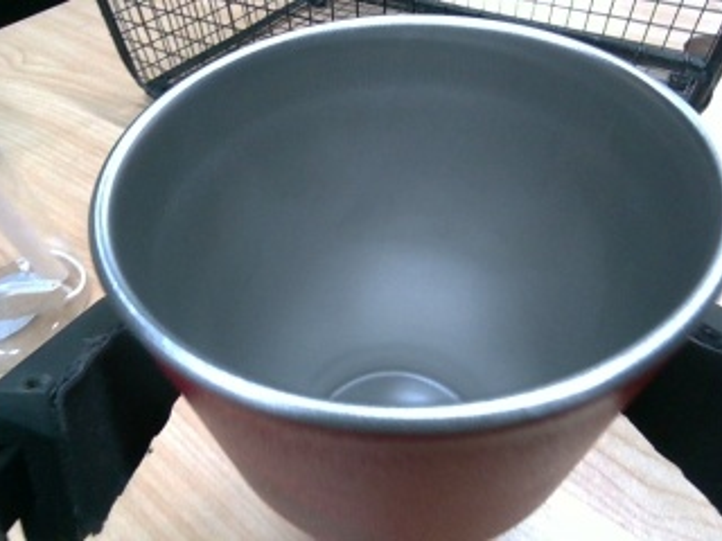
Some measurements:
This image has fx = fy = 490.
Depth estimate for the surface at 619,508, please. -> The surface at 619,508 sits 15.6 centimetres from the camera.
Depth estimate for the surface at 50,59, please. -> The surface at 50,59 sits 39.8 centimetres from the camera.
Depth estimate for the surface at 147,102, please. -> The surface at 147,102 sits 34.1 centimetres from the camera.
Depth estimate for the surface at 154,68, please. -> The surface at 154,68 sits 35.6 centimetres from the camera.
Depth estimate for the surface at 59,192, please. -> The surface at 59,192 sits 28.2 centimetres from the camera.
